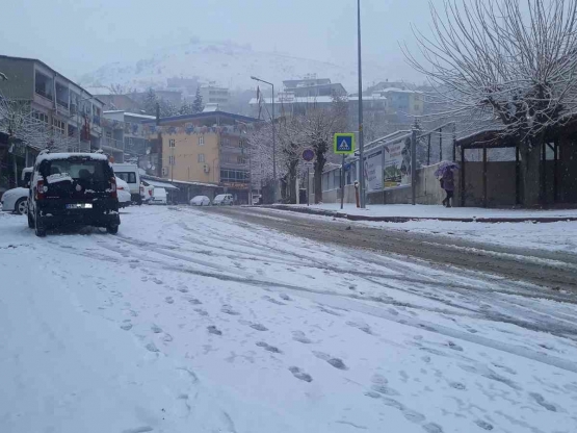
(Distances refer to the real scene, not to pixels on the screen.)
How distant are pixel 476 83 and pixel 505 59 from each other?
3.85 ft

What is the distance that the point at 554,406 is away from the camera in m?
3.44

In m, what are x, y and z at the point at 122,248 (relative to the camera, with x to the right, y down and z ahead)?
(-3.01, 0.57, 10.79)

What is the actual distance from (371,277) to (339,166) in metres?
34.9

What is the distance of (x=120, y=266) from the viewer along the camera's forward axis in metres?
8.34

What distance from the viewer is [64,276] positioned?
7.55 m

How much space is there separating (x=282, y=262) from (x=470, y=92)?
1441 centimetres

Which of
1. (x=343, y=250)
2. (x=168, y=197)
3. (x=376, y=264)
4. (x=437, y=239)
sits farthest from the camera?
(x=168, y=197)

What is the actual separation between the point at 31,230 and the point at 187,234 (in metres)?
3.99

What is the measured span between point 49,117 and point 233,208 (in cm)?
2982

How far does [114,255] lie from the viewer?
383 inches

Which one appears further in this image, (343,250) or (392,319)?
(343,250)

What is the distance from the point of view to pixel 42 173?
42.8 ft

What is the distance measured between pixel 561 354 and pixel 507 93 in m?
16.4

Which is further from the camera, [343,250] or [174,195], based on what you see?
[174,195]

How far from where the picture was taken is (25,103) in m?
47.9

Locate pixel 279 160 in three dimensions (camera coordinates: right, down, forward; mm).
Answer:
(-807, -4762, 51152)

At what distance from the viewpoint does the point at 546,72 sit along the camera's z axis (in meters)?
18.3

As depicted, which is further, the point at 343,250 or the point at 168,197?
the point at 168,197

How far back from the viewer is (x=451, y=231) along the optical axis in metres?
14.1

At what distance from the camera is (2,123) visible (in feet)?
139

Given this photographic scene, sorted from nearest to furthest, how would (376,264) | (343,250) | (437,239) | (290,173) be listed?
(376,264) → (343,250) → (437,239) → (290,173)

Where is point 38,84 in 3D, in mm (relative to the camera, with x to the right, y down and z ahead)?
(-22108, -11648, 52771)
